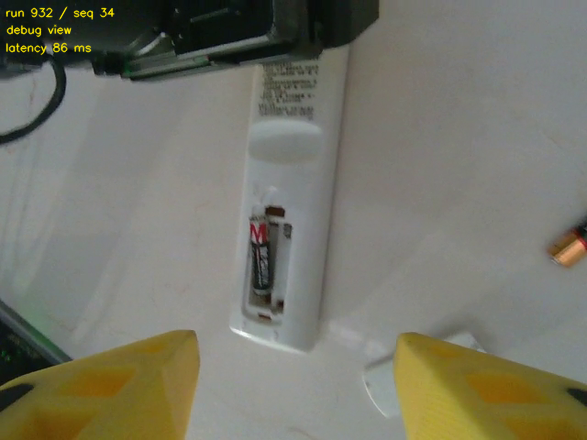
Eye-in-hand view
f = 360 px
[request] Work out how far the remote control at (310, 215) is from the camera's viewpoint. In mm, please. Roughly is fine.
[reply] 179
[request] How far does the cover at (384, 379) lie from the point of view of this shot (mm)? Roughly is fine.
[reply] 178
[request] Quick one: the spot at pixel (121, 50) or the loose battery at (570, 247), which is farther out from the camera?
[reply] loose battery at (570, 247)
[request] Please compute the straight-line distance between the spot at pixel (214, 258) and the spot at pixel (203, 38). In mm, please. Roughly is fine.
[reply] 151
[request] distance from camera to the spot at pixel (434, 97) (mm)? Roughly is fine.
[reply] 165
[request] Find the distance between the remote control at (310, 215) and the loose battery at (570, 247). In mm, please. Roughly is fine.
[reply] 107
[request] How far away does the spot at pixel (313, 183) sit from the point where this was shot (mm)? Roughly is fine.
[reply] 176
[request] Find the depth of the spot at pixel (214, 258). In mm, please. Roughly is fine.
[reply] 225
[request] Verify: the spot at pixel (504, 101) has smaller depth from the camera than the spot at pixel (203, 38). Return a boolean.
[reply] False
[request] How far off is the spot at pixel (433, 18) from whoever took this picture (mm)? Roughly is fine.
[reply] 164
